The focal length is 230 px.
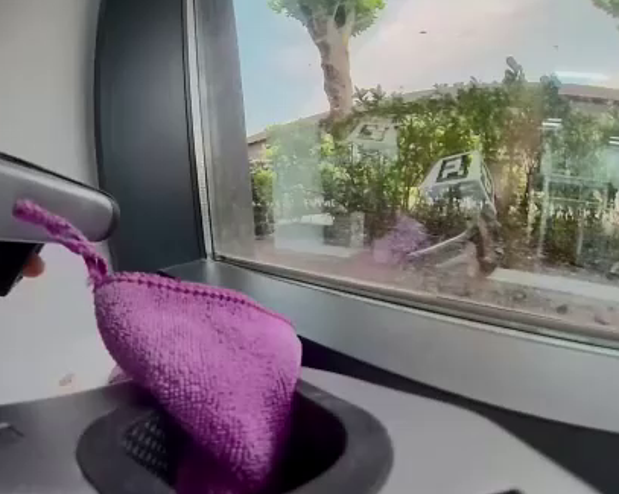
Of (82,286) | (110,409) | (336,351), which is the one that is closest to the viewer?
(110,409)

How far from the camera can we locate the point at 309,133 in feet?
0.688

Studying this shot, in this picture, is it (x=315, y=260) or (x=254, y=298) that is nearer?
(x=254, y=298)

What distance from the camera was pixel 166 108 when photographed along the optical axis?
0.706ft

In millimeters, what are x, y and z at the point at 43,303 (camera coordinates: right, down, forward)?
(-293, 68, 144)

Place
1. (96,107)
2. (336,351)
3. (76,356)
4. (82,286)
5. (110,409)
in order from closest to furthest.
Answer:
(110,409) → (336,351) → (76,356) → (96,107) → (82,286)

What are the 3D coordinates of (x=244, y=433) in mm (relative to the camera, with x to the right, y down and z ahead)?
(-17, 58, 58)

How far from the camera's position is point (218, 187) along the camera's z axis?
288 mm

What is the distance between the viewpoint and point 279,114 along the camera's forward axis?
0.222 meters

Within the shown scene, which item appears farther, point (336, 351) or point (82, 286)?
point (82, 286)

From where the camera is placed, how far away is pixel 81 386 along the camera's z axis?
0.359ft

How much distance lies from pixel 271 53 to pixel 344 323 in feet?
0.885

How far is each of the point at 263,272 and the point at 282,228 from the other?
0.052m

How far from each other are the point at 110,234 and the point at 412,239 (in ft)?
0.650

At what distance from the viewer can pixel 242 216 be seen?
276 mm

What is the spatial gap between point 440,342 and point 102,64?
37.9 cm

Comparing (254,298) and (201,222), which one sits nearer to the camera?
(254,298)

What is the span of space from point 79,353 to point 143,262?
0.125 m

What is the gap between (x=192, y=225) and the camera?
0.876 ft

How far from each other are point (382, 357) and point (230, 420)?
8.1 cm

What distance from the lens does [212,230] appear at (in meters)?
0.293

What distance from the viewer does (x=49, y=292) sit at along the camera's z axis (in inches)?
5.93

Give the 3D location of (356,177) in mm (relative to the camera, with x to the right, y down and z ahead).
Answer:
(41, -58, 196)
